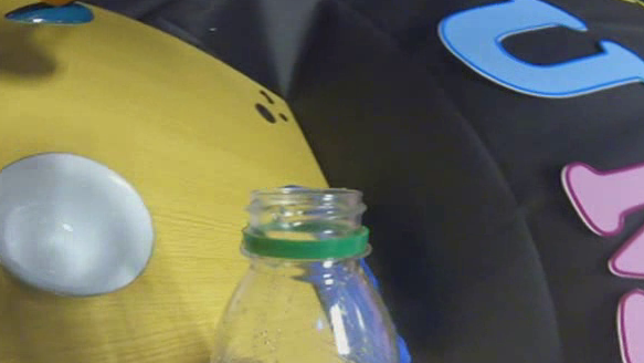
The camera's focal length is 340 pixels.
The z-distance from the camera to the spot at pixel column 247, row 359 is 7.8cm.
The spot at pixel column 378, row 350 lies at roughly 8.3cm from the camera.
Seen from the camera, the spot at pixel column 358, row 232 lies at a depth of 9.1cm.
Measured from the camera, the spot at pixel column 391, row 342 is 9.0cm away.
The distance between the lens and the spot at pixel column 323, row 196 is 8.7cm.
